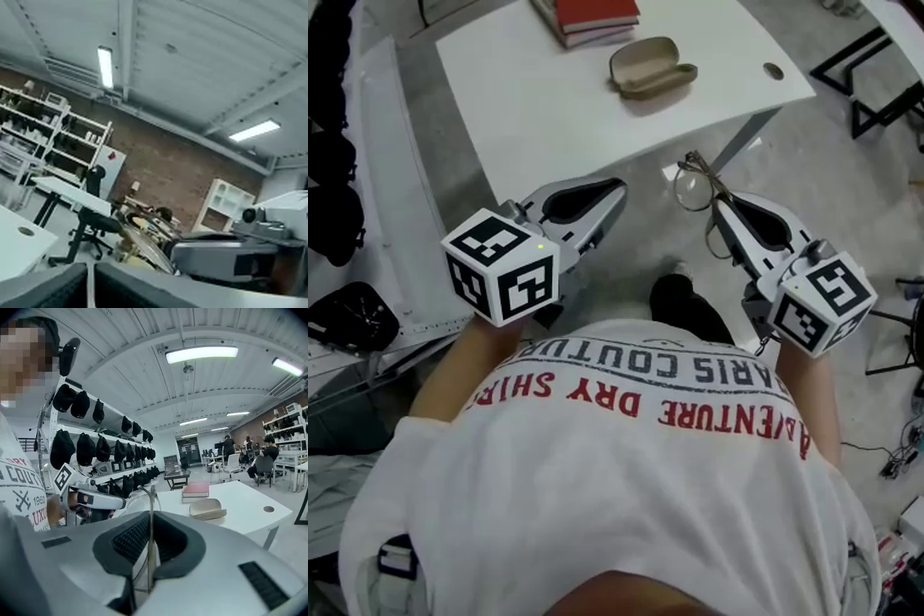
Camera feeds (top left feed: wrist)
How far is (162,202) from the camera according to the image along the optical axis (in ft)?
15.314

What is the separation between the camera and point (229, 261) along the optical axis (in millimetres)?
170

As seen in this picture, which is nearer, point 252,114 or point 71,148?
point 252,114

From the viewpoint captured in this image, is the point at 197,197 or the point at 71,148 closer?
the point at 71,148

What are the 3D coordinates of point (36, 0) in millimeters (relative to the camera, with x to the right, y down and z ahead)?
(-1555, -2303, 2415)

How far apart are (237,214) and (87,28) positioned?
15.761 feet

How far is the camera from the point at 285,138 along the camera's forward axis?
397.7cm

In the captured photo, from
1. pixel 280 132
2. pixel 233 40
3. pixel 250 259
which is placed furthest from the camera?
pixel 280 132

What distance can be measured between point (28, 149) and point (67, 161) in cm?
87.3

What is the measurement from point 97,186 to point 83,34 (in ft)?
8.016

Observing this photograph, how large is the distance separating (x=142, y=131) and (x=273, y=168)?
314.1cm

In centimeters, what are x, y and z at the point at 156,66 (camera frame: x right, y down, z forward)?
(8.9, -141.6, 340.9)

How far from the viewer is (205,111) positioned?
4.395m

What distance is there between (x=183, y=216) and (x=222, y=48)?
3409 mm

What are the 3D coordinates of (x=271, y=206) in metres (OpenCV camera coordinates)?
(0.137, 0.058, 0.244)

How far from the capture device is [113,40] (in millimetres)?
3069

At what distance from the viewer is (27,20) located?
289.1 cm

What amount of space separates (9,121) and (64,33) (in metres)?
2.257

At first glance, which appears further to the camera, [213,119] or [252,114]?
[213,119]

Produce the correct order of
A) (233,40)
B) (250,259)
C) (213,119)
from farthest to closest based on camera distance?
(213,119) > (233,40) > (250,259)

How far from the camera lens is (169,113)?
15.621ft

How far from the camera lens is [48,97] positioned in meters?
4.178

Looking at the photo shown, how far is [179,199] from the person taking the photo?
4748 mm
